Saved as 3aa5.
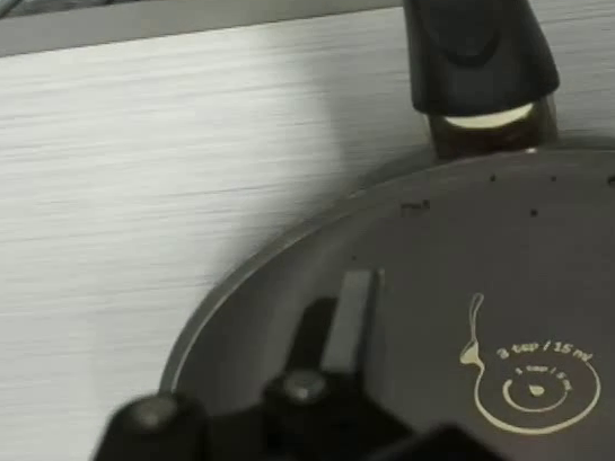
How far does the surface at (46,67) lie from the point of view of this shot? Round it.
Around 12 in.
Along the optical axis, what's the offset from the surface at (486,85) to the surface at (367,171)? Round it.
Roughly 4 in farther from the camera.
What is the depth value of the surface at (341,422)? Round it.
I'd say 4 in.
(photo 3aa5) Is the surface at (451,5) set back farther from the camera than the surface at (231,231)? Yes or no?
no
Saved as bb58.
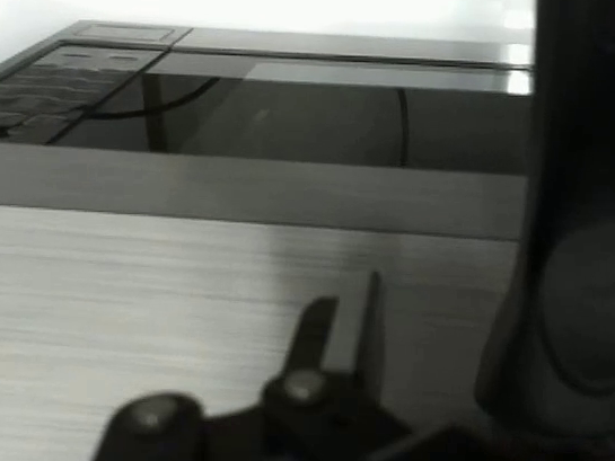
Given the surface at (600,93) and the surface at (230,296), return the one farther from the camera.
I'd go with the surface at (230,296).
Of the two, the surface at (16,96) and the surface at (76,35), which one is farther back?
The surface at (76,35) lies farther out.
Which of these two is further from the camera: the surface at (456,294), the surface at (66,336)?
The surface at (66,336) lies farther out.
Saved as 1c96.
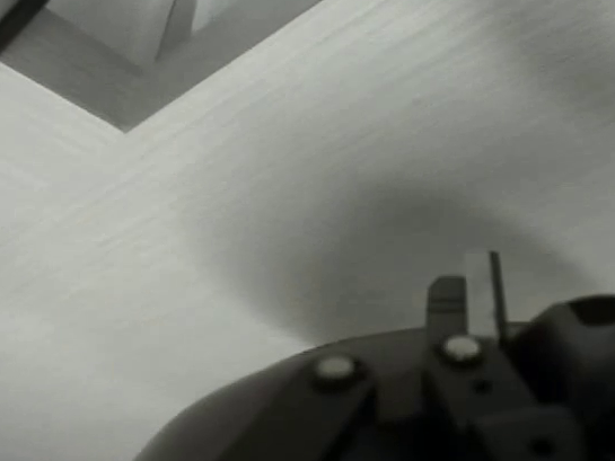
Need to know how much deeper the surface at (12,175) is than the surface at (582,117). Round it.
That's about 4 in.
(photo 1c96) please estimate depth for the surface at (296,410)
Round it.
4 in or so.
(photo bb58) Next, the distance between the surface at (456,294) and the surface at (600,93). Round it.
It's about 5 in.
